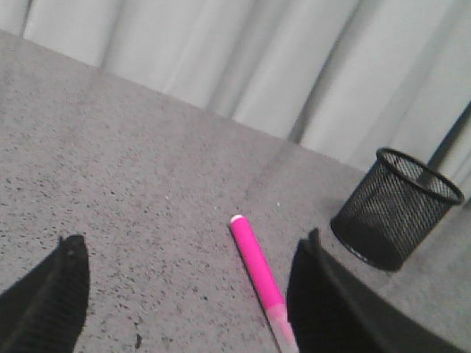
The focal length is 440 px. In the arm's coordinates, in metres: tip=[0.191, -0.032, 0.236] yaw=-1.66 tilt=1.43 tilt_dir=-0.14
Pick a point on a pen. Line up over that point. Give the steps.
Pen: pixel (257, 273)
Going straight down, the gripper lands: below the picture
Gap right in the picture ≈ 0.105 m
Gap up in the picture ≈ 0.157 m
Picture right, in the arm's axes = (cos(yaw), sin(yaw)) = (cos(-1.66), sin(-1.66)) = (-0.089, -0.996)
Picture up, in the arm's axes = (-sin(yaw), cos(yaw)) = (0.996, -0.089)
Move = gap right × picture right + gap up × picture up = 0.105 × (-0.089, -0.996) + 0.157 × (0.996, -0.089) = (0.147, -0.119) m
Target = tip + move = (0.191, -0.032) + (0.147, -0.119) = (0.338, -0.151) m
Length of the move = √(0.147² + (-0.119)²) = 0.189 m
Already lined up (within 0.02 m)? 0.189 ≥ 0.02, so no
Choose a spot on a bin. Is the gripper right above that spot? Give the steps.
Bin: pixel (394, 221)
Going straight down, the gripper lands: below the picture
Gap right in the picture ≈ 0.241 m
Gap up in the picture ≈ 0.236 m
Picture right, in the arm's axes = (cos(yaw), sin(yaw)) = (cos(-1.66), sin(-1.66)) = (-0.089, -0.996)
Picture up, in the arm's axes = (-sin(yaw), cos(yaw)) = (0.996, -0.089)
Move = gap right × picture right + gap up × picture up = 0.241 × (-0.089, -0.996) + 0.236 × (0.996, -0.089) = (0.214, -0.261) m
Target = tip + move = (0.191, -0.032) + (0.214, -0.261) = (0.405, -0.293) m
Length of the move = √(0.214² + (-0.261)²) = 0.338 m
Lined up (within 0.02 m)? 0.338 ≥ 0.02, so no
